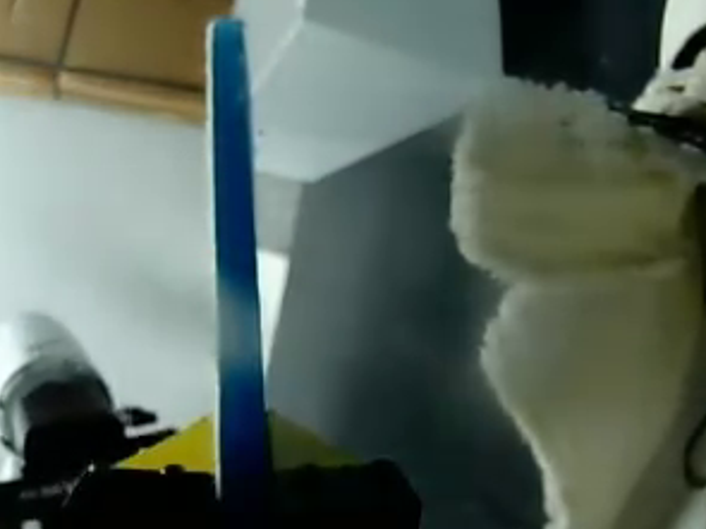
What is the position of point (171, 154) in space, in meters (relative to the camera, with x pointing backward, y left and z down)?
(-1.368, 0.518, -0.318)

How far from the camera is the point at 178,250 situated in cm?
140.5

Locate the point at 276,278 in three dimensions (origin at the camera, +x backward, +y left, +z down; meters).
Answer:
(-1.236, 0.187, 0.036)

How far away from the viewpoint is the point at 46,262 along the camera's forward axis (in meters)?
1.266

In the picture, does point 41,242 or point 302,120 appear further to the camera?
point 41,242

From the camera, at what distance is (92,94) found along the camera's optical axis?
1.182 metres

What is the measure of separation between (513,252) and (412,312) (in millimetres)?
255

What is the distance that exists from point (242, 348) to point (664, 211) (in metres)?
0.120

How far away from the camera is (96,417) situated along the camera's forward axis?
27.0 centimetres

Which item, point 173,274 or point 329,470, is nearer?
point 329,470

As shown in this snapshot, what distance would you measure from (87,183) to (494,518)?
138.4 cm

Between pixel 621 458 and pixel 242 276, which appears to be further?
pixel 621 458

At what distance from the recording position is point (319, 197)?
24.17 inches

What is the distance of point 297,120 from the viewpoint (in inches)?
16.60

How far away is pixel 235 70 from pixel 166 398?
151.5 centimetres

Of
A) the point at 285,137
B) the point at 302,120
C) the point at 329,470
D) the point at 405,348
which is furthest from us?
the point at 285,137

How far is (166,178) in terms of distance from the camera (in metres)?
1.370

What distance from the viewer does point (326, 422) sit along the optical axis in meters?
0.478

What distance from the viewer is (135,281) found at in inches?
53.86

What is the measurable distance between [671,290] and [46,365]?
14.67 inches

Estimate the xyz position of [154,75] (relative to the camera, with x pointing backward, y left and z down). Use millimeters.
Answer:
(-1211, 517, -508)

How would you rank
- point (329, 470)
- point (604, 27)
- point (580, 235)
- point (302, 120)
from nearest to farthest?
point (329, 470) → point (580, 235) → point (604, 27) → point (302, 120)

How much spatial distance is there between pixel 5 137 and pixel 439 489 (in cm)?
147.0
